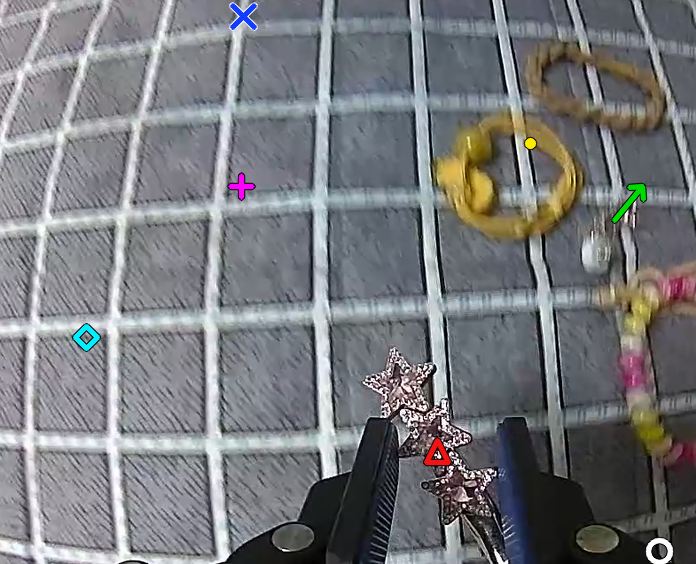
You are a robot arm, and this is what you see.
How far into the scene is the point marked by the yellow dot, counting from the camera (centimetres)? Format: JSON {"result_cm": 20.8}
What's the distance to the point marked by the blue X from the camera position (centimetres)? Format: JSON {"result_cm": 23.2}
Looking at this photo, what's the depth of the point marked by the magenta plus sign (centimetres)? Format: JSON {"result_cm": 20.7}
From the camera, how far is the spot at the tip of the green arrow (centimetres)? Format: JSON {"result_cm": 20.2}
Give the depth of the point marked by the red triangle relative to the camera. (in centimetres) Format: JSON {"result_cm": 13.3}
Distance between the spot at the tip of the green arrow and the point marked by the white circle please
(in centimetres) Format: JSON {"result_cm": 14.9}
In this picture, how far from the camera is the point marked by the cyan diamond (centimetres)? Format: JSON {"result_cm": 19.4}
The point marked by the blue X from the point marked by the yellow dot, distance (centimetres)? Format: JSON {"result_cm": 14.4}
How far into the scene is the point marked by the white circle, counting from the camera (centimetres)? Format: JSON {"result_cm": 16.1}
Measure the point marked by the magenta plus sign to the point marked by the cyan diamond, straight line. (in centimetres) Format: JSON {"result_cm": 8.4}
